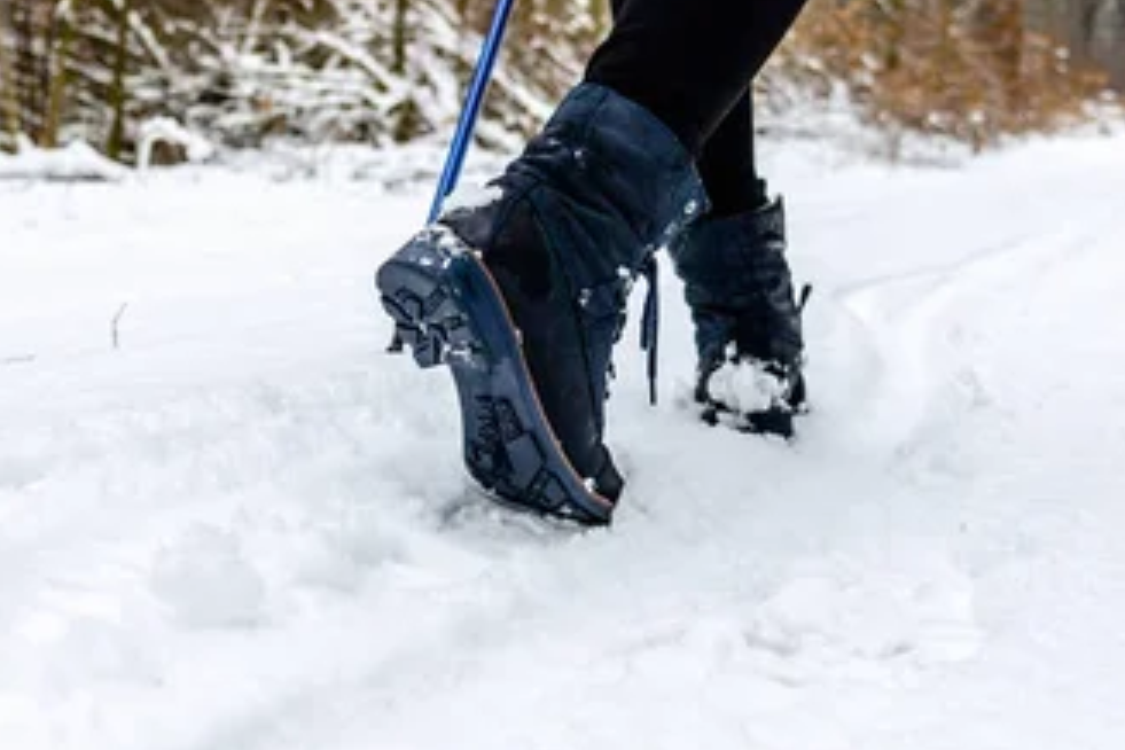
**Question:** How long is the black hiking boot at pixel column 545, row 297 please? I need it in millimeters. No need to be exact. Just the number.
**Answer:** 256

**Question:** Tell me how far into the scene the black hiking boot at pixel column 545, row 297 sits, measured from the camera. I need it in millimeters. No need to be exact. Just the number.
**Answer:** 917

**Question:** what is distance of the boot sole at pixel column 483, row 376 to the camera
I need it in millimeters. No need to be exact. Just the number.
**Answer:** 912

